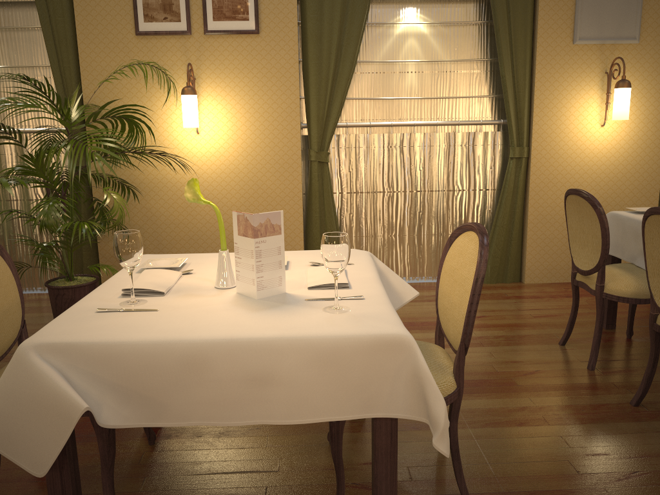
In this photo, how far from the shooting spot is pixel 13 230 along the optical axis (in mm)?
4705

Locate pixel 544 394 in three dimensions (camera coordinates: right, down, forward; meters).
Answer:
(1.05, 0.72, 2.79)

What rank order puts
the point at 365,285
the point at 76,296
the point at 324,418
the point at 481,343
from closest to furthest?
the point at 324,418 < the point at 365,285 < the point at 481,343 < the point at 76,296

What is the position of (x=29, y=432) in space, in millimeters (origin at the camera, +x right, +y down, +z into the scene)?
(-755, 467, 1439)

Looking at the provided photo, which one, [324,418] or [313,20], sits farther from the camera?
[313,20]

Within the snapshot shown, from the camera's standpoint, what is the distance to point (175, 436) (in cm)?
247

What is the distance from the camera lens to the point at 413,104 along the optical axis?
469 cm

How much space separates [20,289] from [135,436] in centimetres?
79

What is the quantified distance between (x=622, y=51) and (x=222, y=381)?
171 inches

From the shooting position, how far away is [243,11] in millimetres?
4270

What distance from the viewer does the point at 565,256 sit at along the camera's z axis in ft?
15.6

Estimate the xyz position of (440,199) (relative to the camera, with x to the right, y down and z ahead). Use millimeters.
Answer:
(929, -404, 4804)

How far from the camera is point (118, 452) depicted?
7.71 feet

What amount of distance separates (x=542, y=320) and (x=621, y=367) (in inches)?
31.4

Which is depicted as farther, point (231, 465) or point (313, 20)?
point (313, 20)

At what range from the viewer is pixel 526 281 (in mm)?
4786

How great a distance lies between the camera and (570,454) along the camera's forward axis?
2275mm

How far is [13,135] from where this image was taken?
4614 mm

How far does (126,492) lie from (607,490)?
68.3 inches

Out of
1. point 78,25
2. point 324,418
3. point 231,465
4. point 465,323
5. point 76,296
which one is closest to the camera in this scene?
point 324,418

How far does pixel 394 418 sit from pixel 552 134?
11.9ft

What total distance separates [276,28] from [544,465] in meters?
3.49

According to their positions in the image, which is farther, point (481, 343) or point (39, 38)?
point (39, 38)
